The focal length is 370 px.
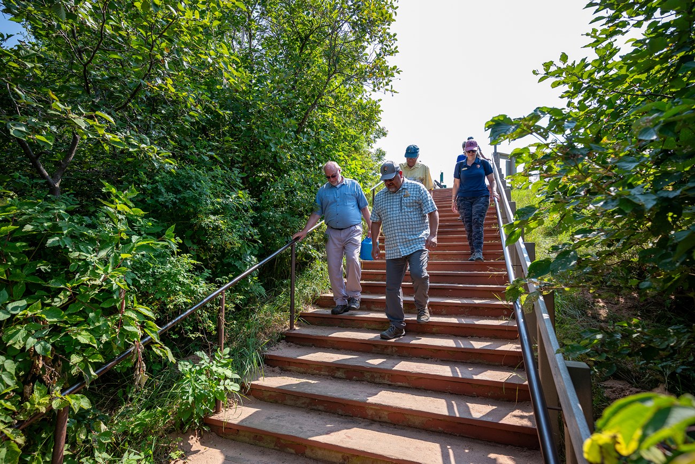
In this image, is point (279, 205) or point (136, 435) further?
point (279, 205)

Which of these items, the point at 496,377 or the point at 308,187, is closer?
the point at 496,377

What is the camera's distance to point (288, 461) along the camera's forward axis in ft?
8.64

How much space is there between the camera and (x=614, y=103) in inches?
73.8

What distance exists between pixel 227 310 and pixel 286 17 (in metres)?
5.31

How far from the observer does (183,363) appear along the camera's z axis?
2898 mm

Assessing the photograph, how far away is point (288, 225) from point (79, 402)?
3.05 meters

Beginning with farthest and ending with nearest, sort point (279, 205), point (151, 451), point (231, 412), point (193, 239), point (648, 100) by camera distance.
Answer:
point (279, 205) > point (193, 239) > point (231, 412) > point (151, 451) > point (648, 100)

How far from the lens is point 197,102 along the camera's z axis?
4195 millimetres

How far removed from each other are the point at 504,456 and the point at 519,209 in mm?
1745

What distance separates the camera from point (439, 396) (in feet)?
9.66

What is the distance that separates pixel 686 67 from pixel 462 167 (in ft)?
13.6

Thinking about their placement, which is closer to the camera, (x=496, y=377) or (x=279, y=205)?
(x=496, y=377)

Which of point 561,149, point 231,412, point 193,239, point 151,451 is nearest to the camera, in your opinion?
point 561,149

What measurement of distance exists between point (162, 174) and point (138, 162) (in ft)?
1.16

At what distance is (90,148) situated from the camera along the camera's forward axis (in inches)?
136

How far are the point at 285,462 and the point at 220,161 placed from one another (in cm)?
345

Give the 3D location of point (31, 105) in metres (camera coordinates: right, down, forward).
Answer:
(-2.03, -0.82, 2.37)

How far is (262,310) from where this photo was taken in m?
4.27

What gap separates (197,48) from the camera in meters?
3.53

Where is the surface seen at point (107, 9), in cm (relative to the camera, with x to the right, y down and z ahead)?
(-187, -174, 288)

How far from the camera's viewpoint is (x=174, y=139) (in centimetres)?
419

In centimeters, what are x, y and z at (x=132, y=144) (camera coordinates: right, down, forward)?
(-182, -74, 312)
